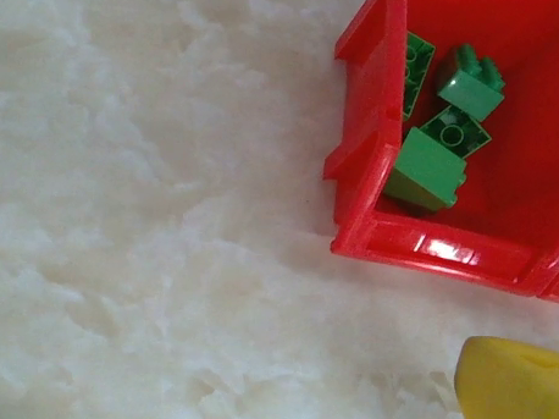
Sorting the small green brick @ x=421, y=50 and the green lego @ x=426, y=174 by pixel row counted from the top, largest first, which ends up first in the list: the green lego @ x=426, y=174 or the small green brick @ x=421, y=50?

the green lego

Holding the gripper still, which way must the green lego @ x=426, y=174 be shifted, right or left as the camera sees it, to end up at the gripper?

left

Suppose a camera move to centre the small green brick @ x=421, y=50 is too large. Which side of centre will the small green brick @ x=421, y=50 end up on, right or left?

left

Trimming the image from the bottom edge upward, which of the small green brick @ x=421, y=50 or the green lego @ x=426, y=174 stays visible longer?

the small green brick

